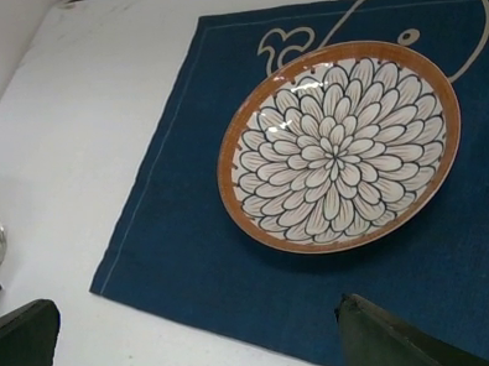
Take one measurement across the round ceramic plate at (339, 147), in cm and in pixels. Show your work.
Real size: about 20.2 cm
Edges: (226, 204), (453, 91)
Size in the image = sqrt((453 - 226)^2 + (204 - 91)^2) = 254 px
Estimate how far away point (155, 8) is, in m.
0.675
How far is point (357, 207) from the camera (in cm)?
40.5
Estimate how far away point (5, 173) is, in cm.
70.1
